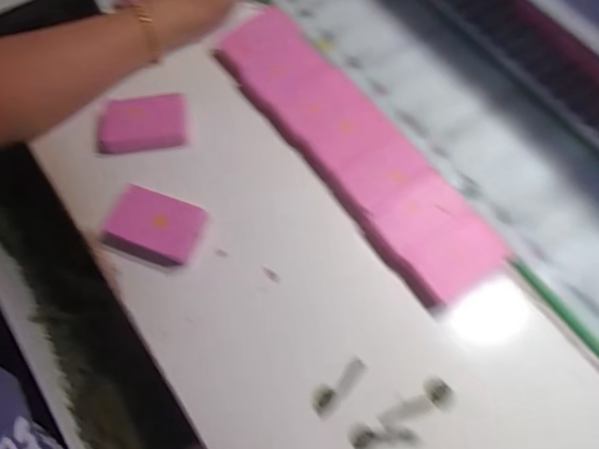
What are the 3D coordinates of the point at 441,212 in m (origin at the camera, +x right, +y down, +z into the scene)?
(0.111, -0.010, 0.352)

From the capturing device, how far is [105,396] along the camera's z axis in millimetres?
399

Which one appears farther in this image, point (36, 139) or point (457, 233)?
point (36, 139)

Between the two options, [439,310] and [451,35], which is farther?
[451,35]

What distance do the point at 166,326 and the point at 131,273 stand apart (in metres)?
0.053

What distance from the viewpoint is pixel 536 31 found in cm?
41.3

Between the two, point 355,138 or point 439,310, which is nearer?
point 439,310

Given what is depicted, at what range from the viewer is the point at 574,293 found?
0.330m

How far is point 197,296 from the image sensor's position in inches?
13.74

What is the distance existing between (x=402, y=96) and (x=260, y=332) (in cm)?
23.5

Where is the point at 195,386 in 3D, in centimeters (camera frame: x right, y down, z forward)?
(-7.5, 11.8, 32.7)

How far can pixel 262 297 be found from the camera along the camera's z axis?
1.146 ft

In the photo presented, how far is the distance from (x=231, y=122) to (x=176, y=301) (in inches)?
6.58

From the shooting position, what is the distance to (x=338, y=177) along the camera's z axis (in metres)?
0.363

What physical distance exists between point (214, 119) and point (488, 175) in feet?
0.789

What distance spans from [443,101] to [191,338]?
28.9 cm

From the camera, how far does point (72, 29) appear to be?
0.380m

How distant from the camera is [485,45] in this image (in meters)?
0.426

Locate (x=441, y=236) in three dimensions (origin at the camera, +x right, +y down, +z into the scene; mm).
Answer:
(108, 9, 345)

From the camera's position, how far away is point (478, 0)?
43.9 cm

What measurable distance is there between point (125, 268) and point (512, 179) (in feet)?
1.044

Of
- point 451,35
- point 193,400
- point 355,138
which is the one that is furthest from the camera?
point 451,35

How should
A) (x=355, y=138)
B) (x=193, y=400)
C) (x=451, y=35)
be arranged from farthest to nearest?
(x=451, y=35) > (x=355, y=138) > (x=193, y=400)
